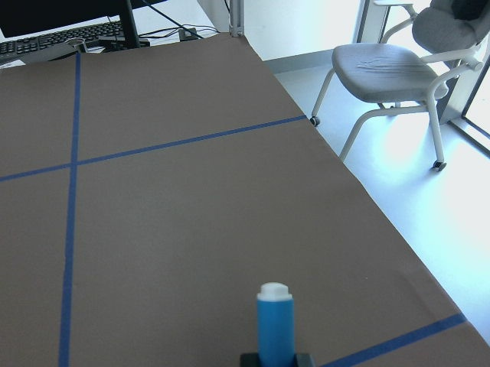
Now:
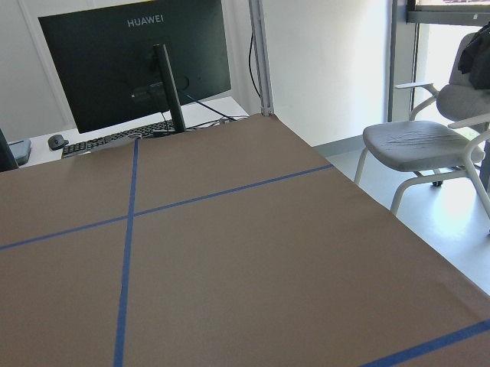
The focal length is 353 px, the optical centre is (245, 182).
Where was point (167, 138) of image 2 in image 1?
[117, 54]
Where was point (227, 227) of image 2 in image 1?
[186, 189]
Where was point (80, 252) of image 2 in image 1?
[15, 210]
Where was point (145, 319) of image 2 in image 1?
[96, 303]
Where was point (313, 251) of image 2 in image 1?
[279, 228]
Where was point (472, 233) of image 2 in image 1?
[419, 165]
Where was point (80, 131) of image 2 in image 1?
[6, 35]
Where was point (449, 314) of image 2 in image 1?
[407, 312]
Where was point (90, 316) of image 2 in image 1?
[32, 297]
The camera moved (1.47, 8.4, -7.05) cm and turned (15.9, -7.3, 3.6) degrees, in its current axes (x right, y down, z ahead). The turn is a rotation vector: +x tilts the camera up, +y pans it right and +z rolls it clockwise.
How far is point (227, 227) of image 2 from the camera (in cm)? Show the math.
Match in image 1: (186, 189)
Lens distortion: small
With the camera's turn undone = (186, 189) rotated by (-15.9, 7.3, -3.6) degrees = (234, 292)
Parallax in y = 292 - 227 = 65 px
Pixels from centre = 292 - 182 = 110 px
Depth = (focal length * move down - pixels from centre * move ahead) / parallax = (353 * 8.4 - 110 * (-7.05)) / 65 = (2965.2 - (-775.5)) / 65 = 3740.7 / 65 = 57.5 cm
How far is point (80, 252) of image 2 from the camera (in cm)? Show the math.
Match in image 1: (15, 210)
Lens distortion: small
With the camera's turn undone = (15, 210) rotated by (-15.9, 7.3, -3.6) degrees = (67, 321)
Parallax in y = 321 - 252 = 69 px
Pixels from centre = 321 - 182 = 139 px
Depth = (focal length * move down - pixels from centre * move ahead) / parallax = (353 * 8.4 - 139 * (-7.05)) / 69 = (2965.2 - (-979.95)) / 69 = 3945.15 / 69 = 57.2 cm
